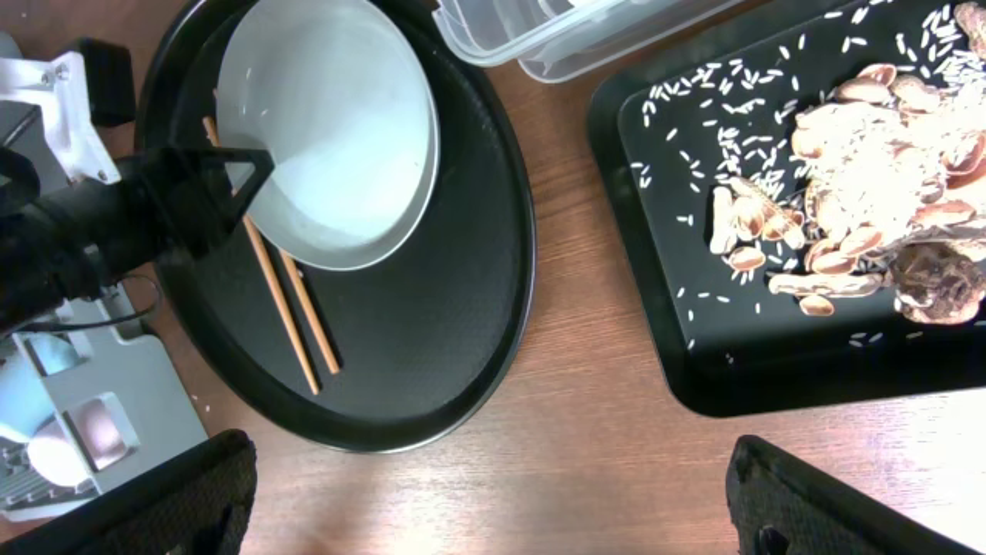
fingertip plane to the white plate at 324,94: 29.9 centimetres.
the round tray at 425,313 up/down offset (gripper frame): 10.6 centimetres down.
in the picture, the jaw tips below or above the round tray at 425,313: Below.
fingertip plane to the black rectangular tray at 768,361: 16.6 centimetres.
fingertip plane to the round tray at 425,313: 25.0 centimetres.
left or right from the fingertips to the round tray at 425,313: Left.
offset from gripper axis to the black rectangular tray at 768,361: 15.8 centimetres right, then 9.0 centimetres down.
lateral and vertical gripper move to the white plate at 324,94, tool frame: 11.8 centimetres left, then 4.2 centimetres up.
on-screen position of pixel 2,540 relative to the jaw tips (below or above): Below.
